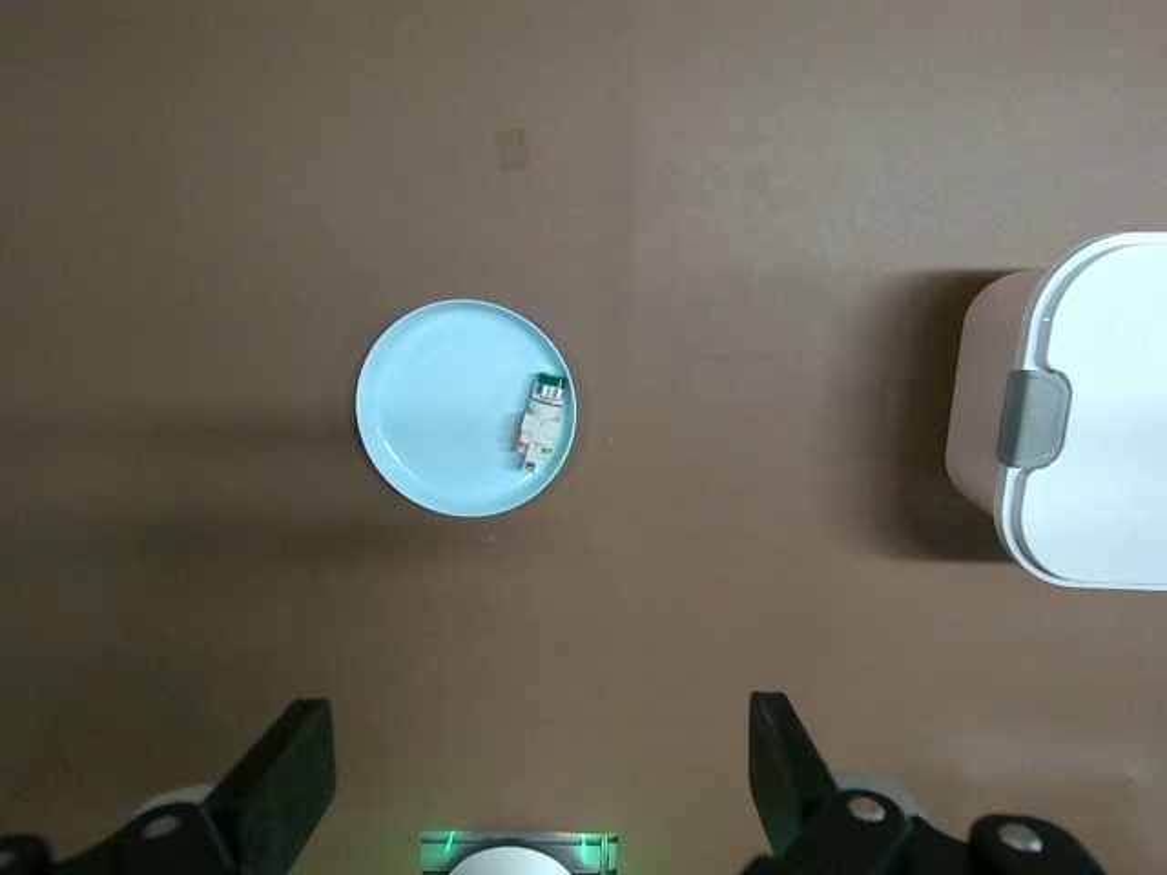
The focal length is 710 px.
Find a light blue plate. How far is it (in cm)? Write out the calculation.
Pixel: (444, 387)
Edges: (388, 329), (544, 485)
Size in the image = √((544 - 388)² + (485 - 329)²) = 221 px
Real size ≈ 18.5 cm
Distance = focal length × real size / size in the image = 710 × 18.5 / 221 = 59.4 cm
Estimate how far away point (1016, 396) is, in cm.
45.9
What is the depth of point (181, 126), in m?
0.557
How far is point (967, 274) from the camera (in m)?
0.586
